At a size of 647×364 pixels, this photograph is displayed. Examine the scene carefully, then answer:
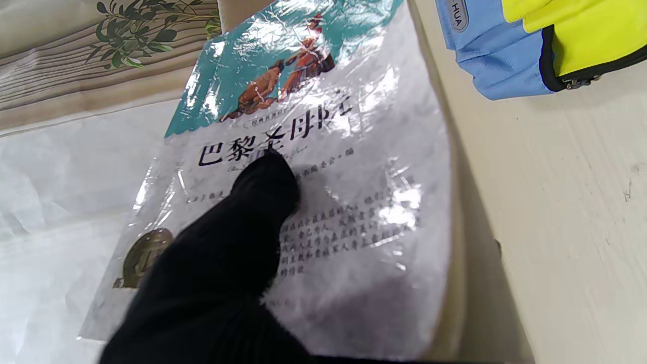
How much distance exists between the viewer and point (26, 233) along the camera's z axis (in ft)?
1.96

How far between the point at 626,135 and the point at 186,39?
804mm

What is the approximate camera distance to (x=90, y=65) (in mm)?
690

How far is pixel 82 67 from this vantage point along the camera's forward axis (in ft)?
2.27

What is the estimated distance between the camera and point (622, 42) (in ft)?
0.61

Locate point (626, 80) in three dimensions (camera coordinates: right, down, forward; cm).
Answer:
(25.4, -8.6, 21.6)

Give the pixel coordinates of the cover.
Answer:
[323,151]

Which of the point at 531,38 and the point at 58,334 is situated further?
the point at 58,334

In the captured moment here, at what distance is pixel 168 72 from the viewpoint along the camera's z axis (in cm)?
66.0

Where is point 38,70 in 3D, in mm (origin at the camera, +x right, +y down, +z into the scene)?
(-710, -306, 706)

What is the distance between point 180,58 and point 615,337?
87.9 centimetres

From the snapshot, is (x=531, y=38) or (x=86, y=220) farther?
(x=86, y=220)

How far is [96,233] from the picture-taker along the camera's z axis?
58.1 cm

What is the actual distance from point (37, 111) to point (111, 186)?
314mm

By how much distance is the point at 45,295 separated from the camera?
54.6 cm

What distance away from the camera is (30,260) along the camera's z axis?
0.58 metres

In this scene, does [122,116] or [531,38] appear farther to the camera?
[122,116]

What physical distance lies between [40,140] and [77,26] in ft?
1.10
